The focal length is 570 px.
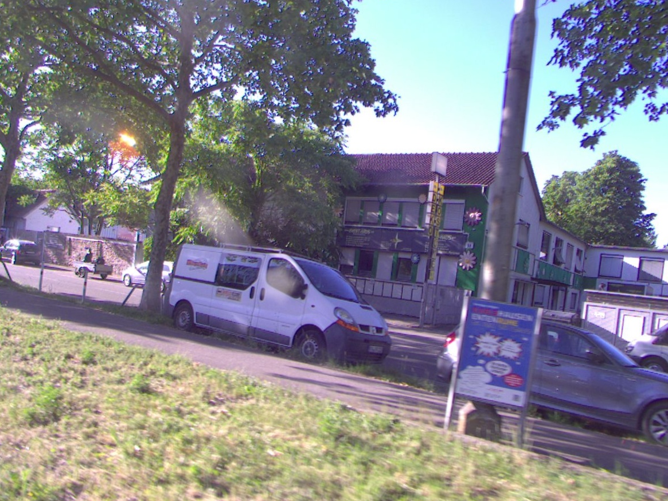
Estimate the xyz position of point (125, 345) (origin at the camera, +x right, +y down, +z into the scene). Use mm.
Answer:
(-3009, 1327, 8153)

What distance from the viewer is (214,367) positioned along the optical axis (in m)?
7.62

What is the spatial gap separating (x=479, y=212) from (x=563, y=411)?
21.5 metres

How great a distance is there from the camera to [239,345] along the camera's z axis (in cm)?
1064

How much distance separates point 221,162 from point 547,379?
2500 cm

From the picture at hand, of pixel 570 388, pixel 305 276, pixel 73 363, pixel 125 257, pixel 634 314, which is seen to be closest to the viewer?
pixel 73 363

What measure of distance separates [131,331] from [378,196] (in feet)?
74.5

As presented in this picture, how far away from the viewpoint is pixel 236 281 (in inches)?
540

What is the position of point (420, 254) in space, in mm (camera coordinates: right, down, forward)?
(4581, 193, 29931)

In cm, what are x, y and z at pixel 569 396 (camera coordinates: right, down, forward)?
(323, 193, 759)

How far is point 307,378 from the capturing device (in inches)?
310

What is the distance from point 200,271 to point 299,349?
336 cm

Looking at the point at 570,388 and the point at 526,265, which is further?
the point at 526,265

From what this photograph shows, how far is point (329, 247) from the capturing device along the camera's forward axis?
3116 cm

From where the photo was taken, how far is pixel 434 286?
2456cm

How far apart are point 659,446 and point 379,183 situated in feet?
84.7

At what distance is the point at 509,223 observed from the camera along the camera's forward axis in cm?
508

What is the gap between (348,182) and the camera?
3054 centimetres

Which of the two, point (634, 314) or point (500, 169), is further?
point (634, 314)

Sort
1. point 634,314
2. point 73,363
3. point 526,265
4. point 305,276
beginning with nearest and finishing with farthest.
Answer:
point 73,363 < point 305,276 < point 634,314 < point 526,265

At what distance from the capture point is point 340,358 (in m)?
9.60

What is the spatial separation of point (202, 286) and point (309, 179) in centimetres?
2096

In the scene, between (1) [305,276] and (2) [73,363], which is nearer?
(2) [73,363]
